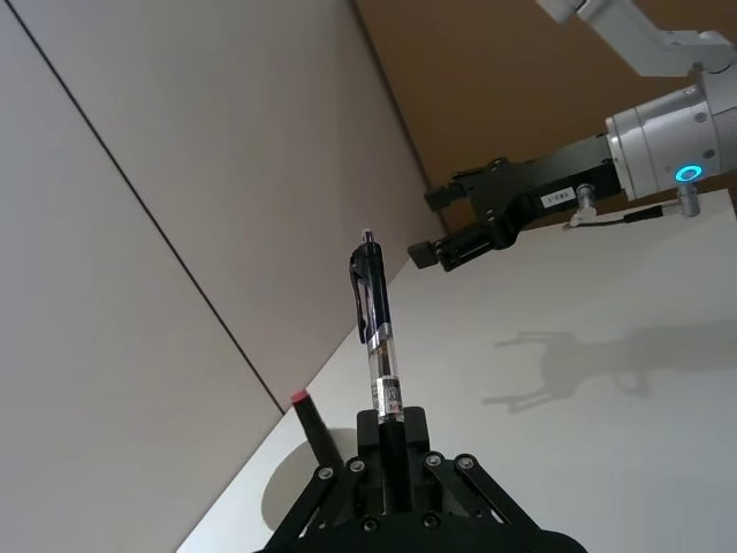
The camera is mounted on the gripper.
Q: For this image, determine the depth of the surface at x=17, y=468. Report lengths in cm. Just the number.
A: 36.5
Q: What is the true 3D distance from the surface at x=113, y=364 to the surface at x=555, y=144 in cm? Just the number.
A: 70.8
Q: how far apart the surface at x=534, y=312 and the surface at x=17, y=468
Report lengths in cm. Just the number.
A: 54.8
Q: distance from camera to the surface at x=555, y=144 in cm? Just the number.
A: 75.3
